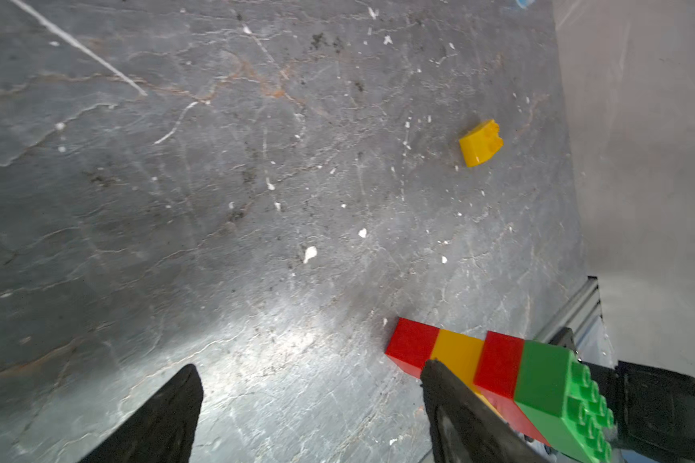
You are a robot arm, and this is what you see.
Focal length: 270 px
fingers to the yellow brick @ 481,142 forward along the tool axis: 23.5 centimeters
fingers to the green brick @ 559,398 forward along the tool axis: 1.5 centimeters
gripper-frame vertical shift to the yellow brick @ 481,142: up by 3.6 centimeters
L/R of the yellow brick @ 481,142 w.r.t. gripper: right
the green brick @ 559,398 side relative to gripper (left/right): right
